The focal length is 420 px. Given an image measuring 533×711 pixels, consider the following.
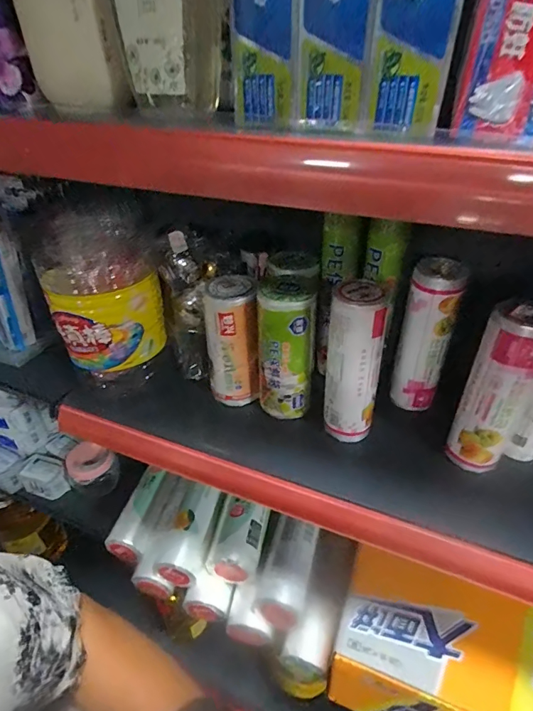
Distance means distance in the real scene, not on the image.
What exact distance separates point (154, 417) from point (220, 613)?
1.181 ft

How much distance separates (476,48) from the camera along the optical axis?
0.775 ft

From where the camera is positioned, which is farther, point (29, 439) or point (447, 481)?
point (29, 439)

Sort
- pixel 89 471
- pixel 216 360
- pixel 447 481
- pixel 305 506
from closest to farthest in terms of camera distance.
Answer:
pixel 305 506 → pixel 216 360 → pixel 447 481 → pixel 89 471

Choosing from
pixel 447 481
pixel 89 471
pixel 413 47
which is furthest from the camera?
pixel 89 471

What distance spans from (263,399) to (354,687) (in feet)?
1.396

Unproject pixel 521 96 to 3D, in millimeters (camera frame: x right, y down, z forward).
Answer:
(138, -140, 238)

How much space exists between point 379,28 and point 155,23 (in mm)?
163

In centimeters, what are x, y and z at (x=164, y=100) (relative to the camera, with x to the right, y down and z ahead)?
(-8.1, -20.0, 33.6)

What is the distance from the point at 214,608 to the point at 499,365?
0.598m

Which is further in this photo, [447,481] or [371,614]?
[447,481]

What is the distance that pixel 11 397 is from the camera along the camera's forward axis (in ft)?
2.924

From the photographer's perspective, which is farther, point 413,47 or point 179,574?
point 179,574

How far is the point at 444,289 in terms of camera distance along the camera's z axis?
48.4 centimetres

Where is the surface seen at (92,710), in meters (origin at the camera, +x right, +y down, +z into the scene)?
(-0.128, 0.261, 0.293)

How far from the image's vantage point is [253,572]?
2.315ft

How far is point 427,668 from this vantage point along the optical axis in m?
0.531

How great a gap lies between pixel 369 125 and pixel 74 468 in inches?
34.26

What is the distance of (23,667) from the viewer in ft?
0.702

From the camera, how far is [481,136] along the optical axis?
0.254 m

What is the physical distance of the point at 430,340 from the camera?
1.712 ft

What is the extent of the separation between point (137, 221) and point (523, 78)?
19.17 inches

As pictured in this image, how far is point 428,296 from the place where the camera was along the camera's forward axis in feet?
1.615
